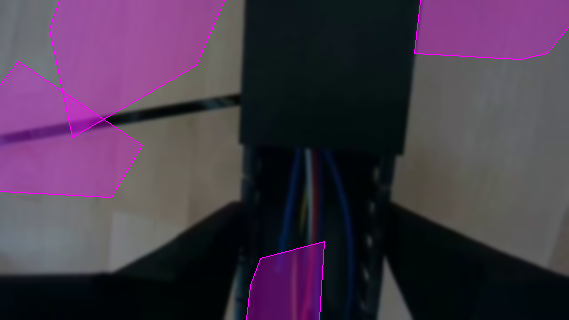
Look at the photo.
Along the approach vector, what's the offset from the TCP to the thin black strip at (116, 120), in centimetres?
5

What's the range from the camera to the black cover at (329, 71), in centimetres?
8

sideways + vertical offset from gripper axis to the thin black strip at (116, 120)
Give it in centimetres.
left 10, then up 3

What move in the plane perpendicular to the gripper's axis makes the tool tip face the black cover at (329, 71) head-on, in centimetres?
right 0, then up 5

